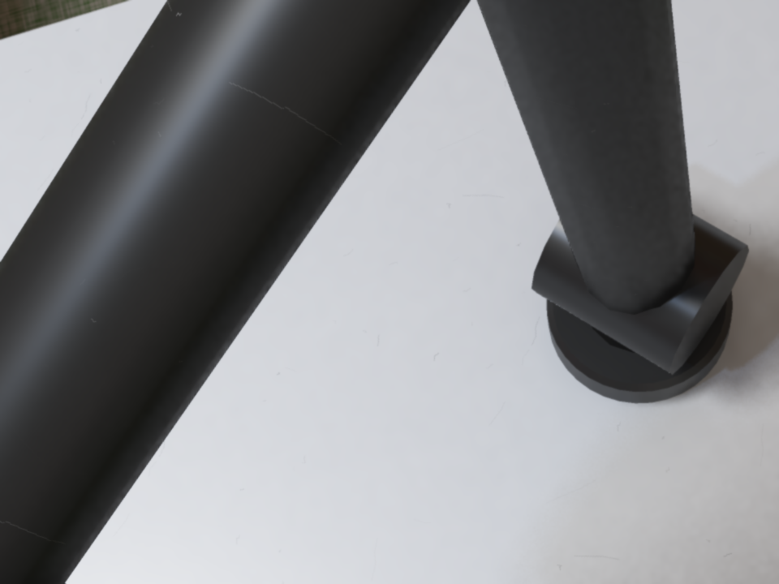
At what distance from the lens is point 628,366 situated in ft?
3.502

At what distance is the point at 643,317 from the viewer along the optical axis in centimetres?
98.6

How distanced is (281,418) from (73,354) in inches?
25.80

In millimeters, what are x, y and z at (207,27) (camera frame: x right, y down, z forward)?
(-46, -67, 446)

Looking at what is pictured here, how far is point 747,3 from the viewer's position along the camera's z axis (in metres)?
1.172

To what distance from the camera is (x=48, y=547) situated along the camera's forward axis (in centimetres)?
49.6

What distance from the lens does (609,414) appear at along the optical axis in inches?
43.11

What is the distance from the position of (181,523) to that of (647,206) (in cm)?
44.6

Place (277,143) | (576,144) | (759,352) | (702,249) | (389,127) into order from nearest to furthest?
(277,143) < (576,144) < (702,249) < (759,352) < (389,127)

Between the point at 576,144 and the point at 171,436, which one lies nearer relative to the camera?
the point at 576,144

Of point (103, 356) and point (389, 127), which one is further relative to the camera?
point (389, 127)

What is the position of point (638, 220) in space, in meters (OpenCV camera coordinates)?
(0.113, -0.033, 0.799)

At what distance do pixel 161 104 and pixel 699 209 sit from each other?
0.725 meters

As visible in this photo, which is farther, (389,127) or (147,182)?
(389,127)

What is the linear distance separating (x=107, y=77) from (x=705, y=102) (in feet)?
1.341

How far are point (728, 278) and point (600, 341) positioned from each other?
0.331 feet

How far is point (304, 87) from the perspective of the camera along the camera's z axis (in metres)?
0.445

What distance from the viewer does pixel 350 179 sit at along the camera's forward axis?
1168 millimetres

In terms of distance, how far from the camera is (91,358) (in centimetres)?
46.9

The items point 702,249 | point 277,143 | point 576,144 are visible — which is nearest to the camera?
point 277,143

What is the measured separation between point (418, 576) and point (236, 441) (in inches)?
5.75

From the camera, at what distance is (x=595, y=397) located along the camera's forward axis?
1.100 metres

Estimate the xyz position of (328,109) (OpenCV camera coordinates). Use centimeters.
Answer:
(-1.6, -4.7, 45.0)
